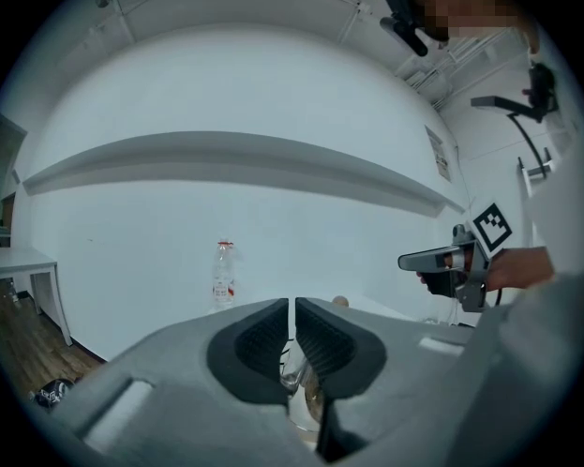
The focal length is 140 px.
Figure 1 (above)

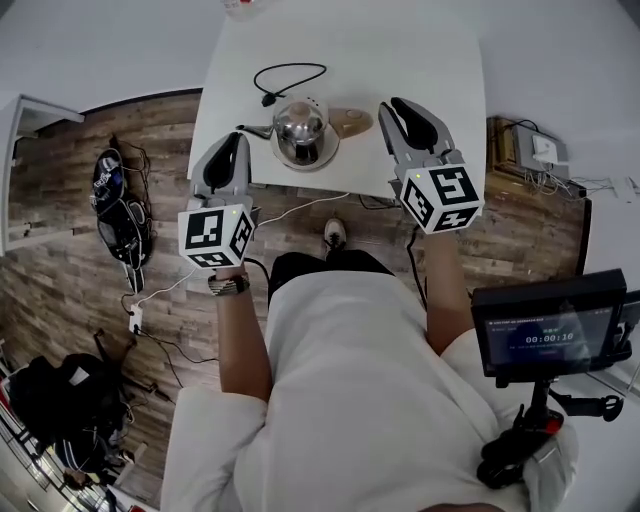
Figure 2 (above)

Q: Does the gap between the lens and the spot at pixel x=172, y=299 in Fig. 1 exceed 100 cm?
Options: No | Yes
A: No
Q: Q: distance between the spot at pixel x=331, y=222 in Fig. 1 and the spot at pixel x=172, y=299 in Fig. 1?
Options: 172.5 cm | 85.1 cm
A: 85.1 cm
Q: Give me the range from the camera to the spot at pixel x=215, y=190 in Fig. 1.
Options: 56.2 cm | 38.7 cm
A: 56.2 cm
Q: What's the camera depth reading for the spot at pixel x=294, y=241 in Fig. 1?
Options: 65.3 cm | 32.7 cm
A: 65.3 cm
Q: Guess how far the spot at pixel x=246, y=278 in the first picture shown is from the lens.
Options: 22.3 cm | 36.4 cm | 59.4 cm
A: 59.4 cm
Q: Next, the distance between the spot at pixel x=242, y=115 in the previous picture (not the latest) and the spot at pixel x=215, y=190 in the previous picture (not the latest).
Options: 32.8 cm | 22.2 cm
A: 32.8 cm
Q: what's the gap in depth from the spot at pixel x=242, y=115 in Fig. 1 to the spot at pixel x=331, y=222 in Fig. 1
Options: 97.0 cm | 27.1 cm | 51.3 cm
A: 27.1 cm
